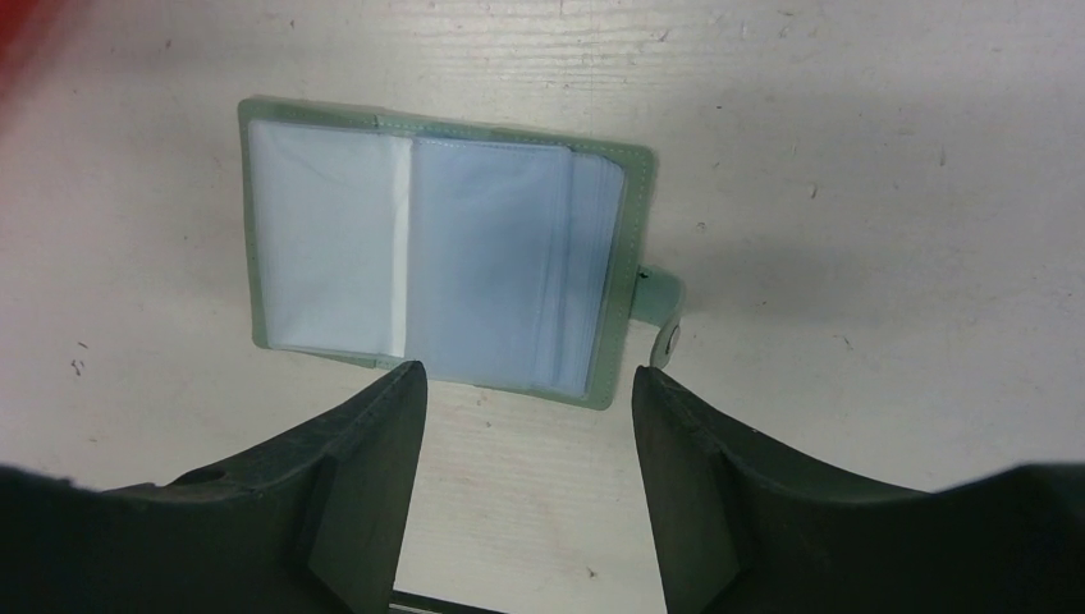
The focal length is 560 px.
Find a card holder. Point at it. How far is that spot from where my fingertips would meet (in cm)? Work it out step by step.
Where the fingertips would meet: pixel (526, 374), depth ≈ 14.9 cm
Card holder: pixel (442, 236), depth ≈ 21.8 cm
Ahead = object depth − fingertip depth = 21.8 − 14.9 = 6.9 cm
Right of the fingertips ≈ -3.5 cm
Down from the fingertips ≈ -4.6 cm
Straight-line distance = √(ahead² + right² + down²) = √(6.9² + (-3.5)² + (-4.6)²) = 9.0 cm
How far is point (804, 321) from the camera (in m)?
0.203
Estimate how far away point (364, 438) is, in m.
0.094
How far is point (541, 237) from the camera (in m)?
0.208
